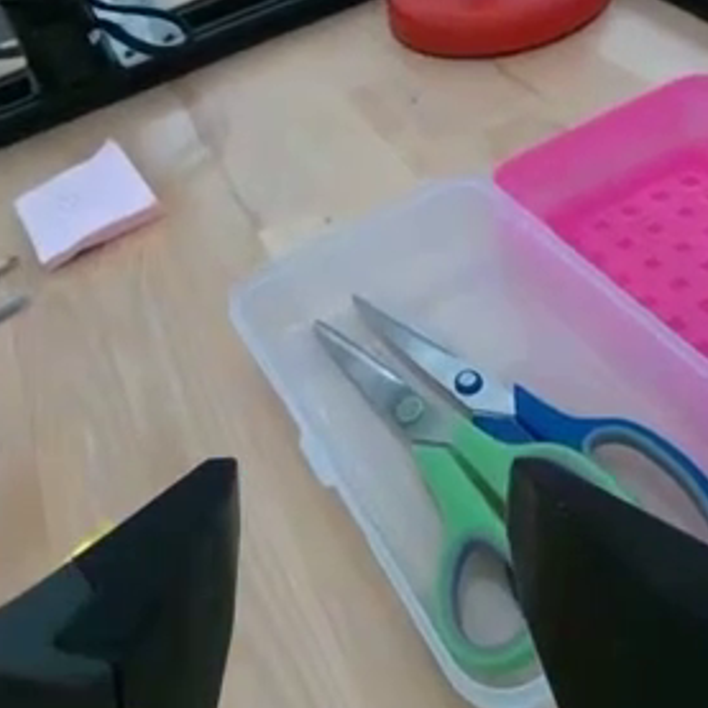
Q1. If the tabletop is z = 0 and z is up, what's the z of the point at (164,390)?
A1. Its height is 0.00 metres.

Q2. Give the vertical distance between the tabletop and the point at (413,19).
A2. It's 0.02 metres up.

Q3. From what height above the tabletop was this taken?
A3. The camera is at 0.27 metres.

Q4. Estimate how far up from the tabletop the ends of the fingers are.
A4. I'd estimate 0.18 metres.

